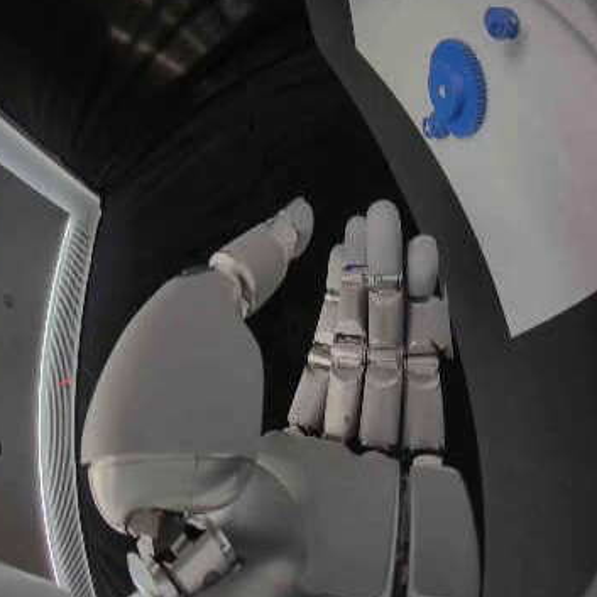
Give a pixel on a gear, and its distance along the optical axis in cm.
(455, 83), 10.7 cm

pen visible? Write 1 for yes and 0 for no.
0

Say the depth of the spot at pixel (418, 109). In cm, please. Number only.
19.5

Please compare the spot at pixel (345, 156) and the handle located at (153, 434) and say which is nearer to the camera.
not in view

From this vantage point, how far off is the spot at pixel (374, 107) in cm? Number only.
32.1

